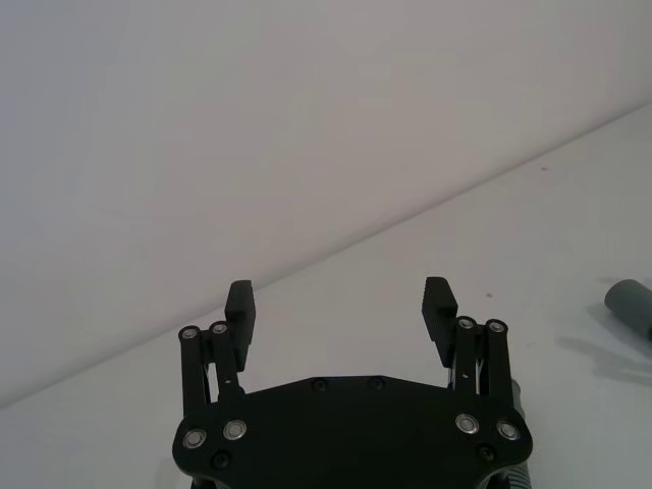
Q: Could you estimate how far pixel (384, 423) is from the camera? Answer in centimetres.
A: ~9.7 centimetres.
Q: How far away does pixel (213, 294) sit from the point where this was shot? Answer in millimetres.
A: ~398 millimetres.
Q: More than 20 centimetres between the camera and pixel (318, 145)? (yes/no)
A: Yes.
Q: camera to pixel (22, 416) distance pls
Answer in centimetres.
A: ~29.5 centimetres.
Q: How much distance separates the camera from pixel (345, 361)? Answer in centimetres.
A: ~29.0 centimetres.
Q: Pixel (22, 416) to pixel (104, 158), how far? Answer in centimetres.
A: ~20.1 centimetres.
